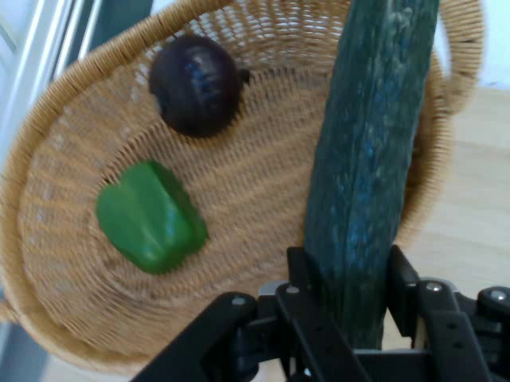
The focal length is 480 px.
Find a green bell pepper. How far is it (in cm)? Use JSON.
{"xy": [151, 215], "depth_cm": 35.7}
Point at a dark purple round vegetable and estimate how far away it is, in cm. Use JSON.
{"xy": [195, 83], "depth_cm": 35.5}
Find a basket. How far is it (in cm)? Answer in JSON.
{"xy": [64, 199], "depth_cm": 43.7}
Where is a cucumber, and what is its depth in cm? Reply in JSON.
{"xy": [366, 158], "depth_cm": 15.7}
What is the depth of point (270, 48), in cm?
41.1
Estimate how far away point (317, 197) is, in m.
0.170
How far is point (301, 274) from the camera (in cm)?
15.4
